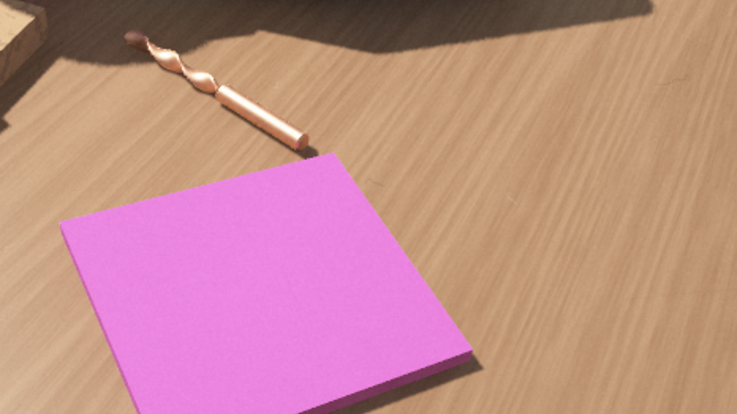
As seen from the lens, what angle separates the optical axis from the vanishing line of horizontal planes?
43°
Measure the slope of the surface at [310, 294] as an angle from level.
0°
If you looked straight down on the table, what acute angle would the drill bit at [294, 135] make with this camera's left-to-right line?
39°
